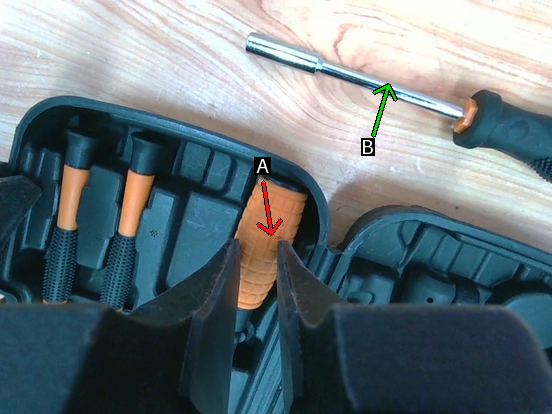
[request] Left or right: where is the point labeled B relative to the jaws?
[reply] Right, no doubt.
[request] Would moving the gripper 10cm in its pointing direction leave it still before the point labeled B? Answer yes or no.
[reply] no
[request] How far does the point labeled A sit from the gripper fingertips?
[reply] Around 1.0cm, I'd say.
